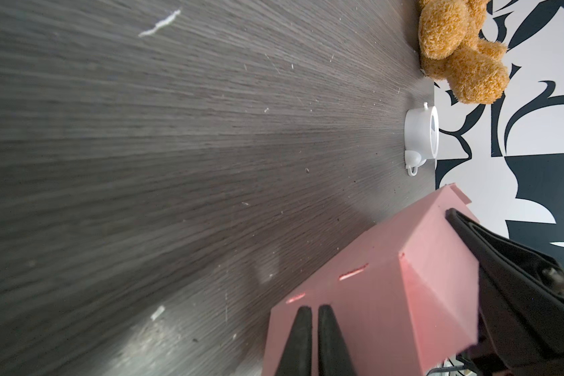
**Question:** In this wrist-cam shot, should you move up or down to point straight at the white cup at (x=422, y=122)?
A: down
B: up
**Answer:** B: up

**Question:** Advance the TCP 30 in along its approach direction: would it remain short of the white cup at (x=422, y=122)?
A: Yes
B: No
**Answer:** B: No

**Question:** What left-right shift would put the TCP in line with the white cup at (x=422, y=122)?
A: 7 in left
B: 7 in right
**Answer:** B: 7 in right

